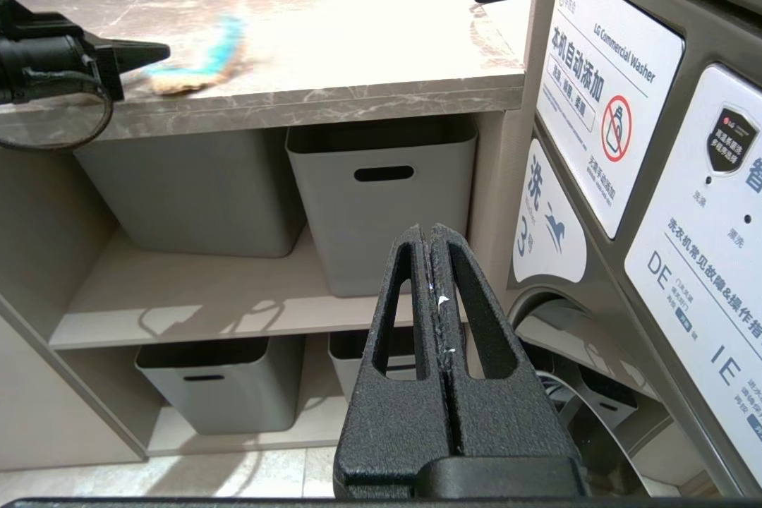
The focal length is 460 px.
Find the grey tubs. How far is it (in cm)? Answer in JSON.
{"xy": [382, 204], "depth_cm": 64.0}
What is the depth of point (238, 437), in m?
1.033
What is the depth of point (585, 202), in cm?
27.7
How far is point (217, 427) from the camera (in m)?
1.008
